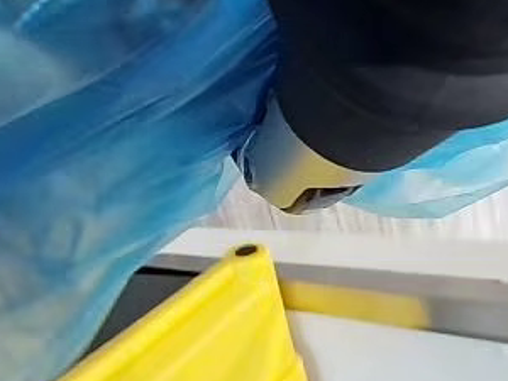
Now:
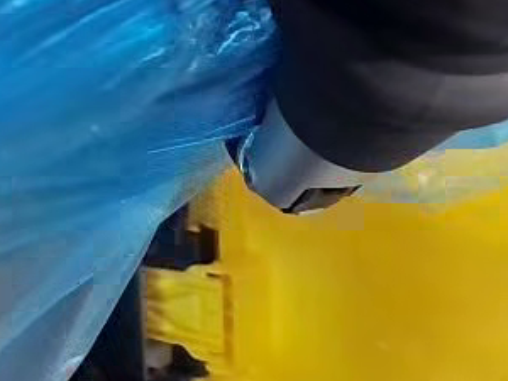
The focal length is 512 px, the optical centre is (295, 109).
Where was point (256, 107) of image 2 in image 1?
on the gripper
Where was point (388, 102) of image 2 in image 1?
on the gripper
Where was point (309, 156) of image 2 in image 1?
on the gripper
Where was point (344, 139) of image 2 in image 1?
on the gripper
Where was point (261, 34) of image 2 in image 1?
moved
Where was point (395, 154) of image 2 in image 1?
on the gripper
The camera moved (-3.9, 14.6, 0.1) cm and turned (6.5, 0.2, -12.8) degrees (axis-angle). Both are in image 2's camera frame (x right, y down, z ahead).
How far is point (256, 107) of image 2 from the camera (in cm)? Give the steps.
Match in image 1: it moves with the camera, so can't triangulate
Depth by eye ≈ 10.4 cm
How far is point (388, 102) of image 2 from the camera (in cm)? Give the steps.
Match in image 1: it moves with the camera, so can't triangulate
Depth by eye ≈ 8.3 cm
